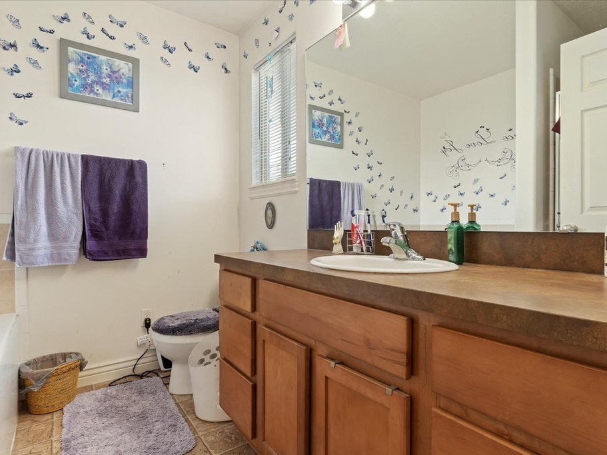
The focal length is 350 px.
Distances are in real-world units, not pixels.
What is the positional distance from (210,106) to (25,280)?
1.59m

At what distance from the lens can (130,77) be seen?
228 centimetres

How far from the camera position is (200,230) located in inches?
101

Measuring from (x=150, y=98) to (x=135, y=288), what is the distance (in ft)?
4.14

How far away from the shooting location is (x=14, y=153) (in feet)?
6.31

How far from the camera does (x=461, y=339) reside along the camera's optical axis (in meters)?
0.61

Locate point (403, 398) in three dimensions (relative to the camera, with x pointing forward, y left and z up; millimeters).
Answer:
(729, -213, -362)

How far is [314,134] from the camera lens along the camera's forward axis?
1911 mm

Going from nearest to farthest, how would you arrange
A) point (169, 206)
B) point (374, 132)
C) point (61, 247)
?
1. point (374, 132)
2. point (61, 247)
3. point (169, 206)

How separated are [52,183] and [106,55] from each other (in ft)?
2.83

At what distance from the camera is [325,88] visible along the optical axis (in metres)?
1.84

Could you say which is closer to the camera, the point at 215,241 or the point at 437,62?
the point at 437,62

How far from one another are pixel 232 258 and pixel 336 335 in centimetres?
67

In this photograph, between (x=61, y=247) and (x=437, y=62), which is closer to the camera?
(x=437, y=62)

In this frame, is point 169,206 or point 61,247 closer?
point 61,247

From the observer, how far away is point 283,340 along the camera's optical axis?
3.64 feet

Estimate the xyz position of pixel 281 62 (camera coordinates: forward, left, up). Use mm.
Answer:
(2264, 140, 1077)

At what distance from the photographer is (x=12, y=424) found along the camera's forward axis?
1.55m

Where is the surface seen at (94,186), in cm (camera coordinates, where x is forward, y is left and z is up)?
(212, 125, 24)

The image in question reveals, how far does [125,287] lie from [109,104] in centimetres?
116

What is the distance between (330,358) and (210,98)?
2.26m

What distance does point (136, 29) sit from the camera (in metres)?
2.30

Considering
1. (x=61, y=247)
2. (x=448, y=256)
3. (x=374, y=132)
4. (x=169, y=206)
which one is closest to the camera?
(x=448, y=256)
